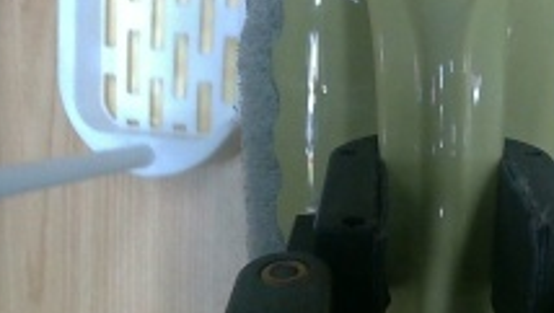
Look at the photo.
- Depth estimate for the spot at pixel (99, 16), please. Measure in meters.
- ~0.214 m
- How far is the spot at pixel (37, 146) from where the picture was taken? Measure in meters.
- ~0.251 m
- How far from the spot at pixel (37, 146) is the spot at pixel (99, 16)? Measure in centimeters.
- ~6.8 cm
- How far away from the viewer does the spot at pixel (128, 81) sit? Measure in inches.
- ~8.4 in
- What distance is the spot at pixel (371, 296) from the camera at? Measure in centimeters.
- ~7.7 cm
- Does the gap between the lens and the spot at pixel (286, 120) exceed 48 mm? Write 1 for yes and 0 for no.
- 1
